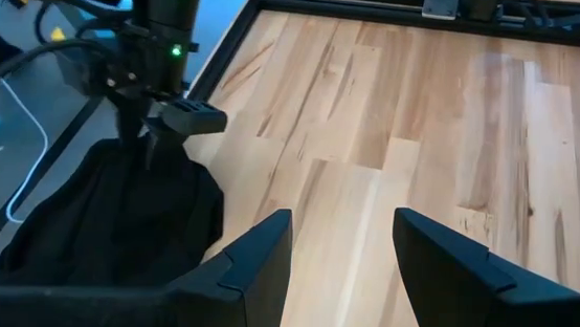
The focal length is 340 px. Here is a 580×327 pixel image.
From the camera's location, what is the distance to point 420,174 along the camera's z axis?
412 millimetres

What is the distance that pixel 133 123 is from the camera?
38.6 centimetres

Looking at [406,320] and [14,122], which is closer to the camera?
[406,320]

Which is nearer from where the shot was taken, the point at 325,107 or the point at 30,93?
the point at 325,107

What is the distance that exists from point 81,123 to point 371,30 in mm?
1520

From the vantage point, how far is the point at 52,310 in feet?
0.119

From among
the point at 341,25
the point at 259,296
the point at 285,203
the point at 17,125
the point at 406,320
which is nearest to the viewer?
the point at 259,296

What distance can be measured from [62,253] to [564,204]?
547 millimetres

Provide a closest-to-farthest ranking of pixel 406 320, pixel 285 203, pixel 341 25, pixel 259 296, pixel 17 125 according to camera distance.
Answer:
1. pixel 259 296
2. pixel 406 320
3. pixel 285 203
4. pixel 341 25
5. pixel 17 125

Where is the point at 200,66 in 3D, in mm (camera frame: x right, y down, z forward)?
(-150, -162, 580)

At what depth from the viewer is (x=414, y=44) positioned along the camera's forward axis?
53.2cm

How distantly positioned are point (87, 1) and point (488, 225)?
1.500 feet

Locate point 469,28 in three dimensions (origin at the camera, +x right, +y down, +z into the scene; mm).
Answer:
(285, -213, 524)

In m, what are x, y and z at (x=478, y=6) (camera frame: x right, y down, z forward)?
(0.285, -0.236, 0.496)

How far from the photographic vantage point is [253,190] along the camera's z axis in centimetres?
43.4

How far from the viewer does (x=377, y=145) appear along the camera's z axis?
17.44 inches

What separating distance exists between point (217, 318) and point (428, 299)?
0.055 meters

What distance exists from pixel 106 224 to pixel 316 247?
8.93 inches

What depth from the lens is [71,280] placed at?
1.100 ft

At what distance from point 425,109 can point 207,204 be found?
317mm

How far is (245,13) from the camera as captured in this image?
0.610m

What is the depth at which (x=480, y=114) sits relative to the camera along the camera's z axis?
0.447 m

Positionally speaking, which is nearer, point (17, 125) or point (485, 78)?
point (485, 78)
